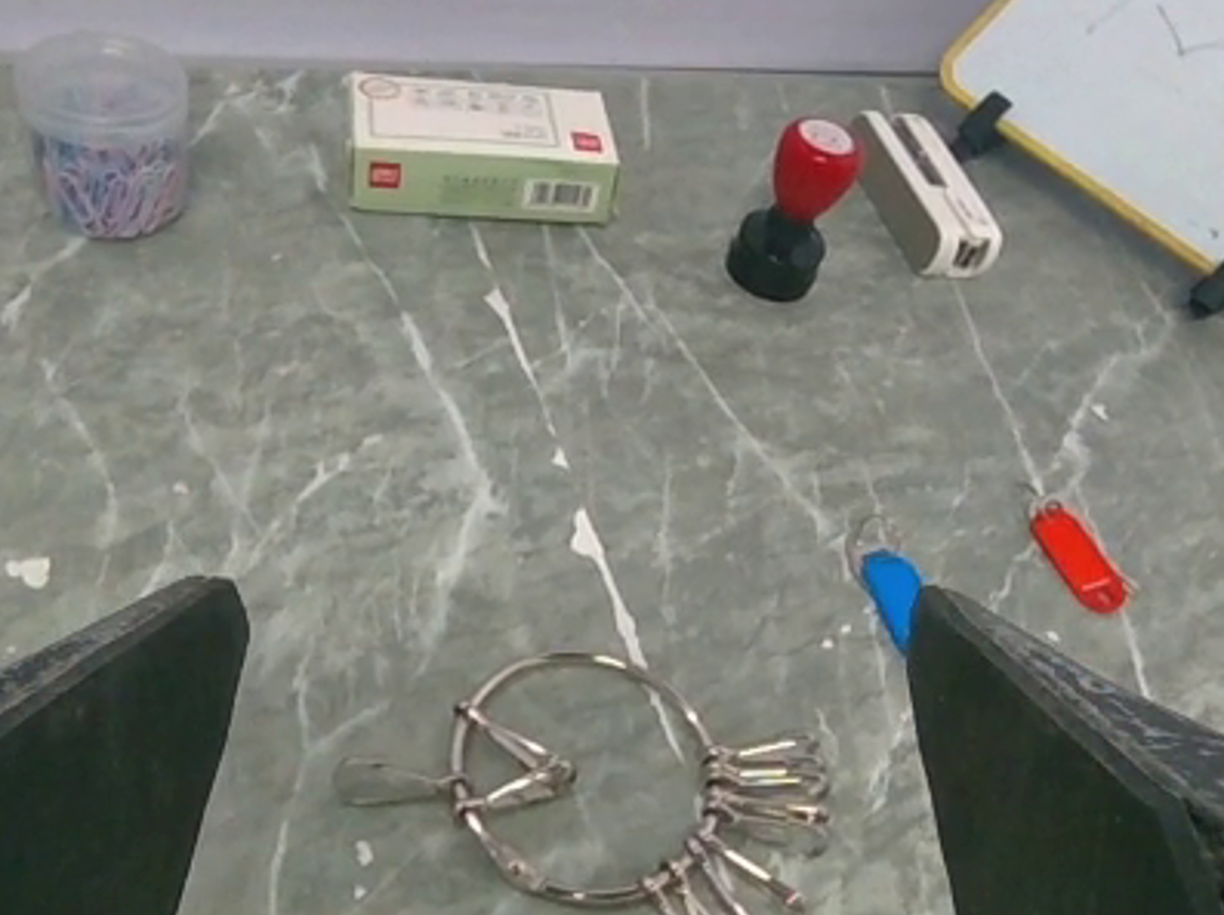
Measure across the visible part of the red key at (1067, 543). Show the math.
Actual span ≈ 5.0 cm
Edge pixels: (1039, 504), (1115, 609)
Span in the image = √((1115 − 1039)² + (609 − 504)²) = 130 px
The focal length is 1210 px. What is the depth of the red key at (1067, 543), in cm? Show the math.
Distance = focal length × actual span / span in the image = 1210 × 5.0 / 130 = 46.5 cm
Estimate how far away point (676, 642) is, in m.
0.406
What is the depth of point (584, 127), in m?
0.522
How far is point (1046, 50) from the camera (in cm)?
64.2
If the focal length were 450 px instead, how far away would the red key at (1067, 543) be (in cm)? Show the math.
Distance = focal length × actual span / span in the image = 450 × 5.0 / 130 = 17.3 cm
